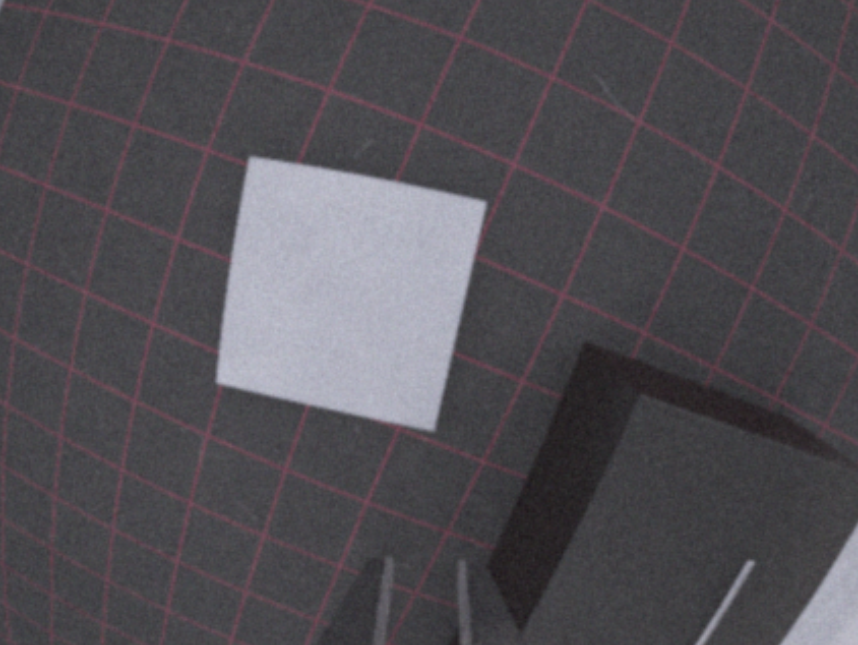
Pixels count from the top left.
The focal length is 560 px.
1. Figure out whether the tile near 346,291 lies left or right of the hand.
left
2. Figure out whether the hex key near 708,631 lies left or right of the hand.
right
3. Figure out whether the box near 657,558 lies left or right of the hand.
right
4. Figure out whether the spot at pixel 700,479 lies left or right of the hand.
right
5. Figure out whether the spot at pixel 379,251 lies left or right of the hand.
left
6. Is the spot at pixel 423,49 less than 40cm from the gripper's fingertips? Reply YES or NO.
YES
